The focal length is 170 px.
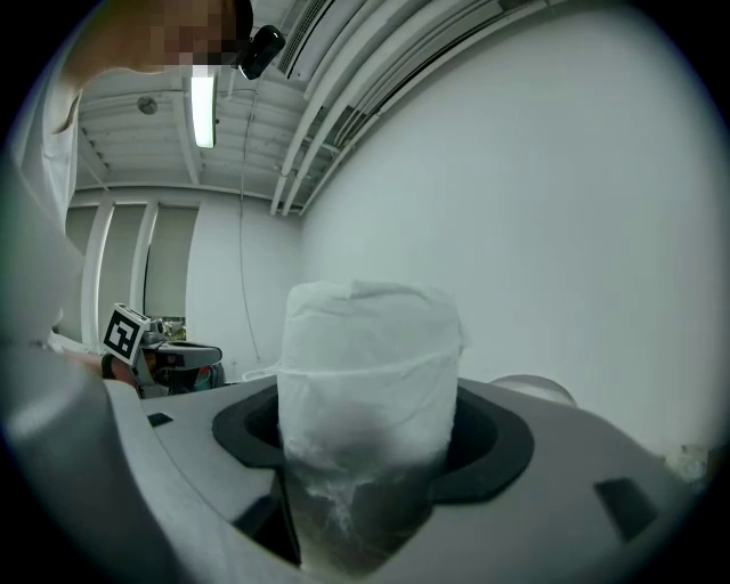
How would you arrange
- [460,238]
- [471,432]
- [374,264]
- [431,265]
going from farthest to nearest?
1. [374,264]
2. [431,265]
3. [460,238]
4. [471,432]

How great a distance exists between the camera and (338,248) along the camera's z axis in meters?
1.475

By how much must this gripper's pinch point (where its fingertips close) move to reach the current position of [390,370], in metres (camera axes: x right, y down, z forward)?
(0.017, -0.019, -0.037)

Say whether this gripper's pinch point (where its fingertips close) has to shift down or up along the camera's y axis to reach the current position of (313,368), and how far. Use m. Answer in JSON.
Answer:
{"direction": "up", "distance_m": 0.019}

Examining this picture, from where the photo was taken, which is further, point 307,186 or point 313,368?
point 307,186

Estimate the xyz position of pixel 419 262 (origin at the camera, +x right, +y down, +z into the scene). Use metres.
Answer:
(0.243, -0.124, 0.773)

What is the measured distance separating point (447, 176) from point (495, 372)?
80.1 cm

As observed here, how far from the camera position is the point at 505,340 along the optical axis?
456 millimetres

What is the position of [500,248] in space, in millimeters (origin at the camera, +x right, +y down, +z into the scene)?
(446, -139, 484)

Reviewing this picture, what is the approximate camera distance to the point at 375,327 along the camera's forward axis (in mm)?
73

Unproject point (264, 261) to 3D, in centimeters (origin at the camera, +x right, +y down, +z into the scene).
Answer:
(-151.9, -41.5, 232.1)

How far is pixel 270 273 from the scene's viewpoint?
2356mm

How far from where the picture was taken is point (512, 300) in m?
0.449

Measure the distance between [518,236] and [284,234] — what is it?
110.58 inches

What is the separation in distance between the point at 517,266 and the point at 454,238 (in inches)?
10.24

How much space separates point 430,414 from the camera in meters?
0.067

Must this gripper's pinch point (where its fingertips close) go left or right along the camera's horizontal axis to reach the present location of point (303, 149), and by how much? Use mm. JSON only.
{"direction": "left", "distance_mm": 680}

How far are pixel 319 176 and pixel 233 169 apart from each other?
124.3 cm

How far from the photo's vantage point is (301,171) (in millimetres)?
1562

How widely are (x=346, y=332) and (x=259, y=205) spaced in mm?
3114

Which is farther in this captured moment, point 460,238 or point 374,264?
point 374,264

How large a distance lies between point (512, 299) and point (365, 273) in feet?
2.731

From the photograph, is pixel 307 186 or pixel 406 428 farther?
pixel 307 186

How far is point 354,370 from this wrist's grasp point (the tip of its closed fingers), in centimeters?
4.3

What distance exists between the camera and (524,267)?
42.1 centimetres

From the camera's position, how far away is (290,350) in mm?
74

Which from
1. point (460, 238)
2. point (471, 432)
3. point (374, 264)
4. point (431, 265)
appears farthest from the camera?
point (374, 264)
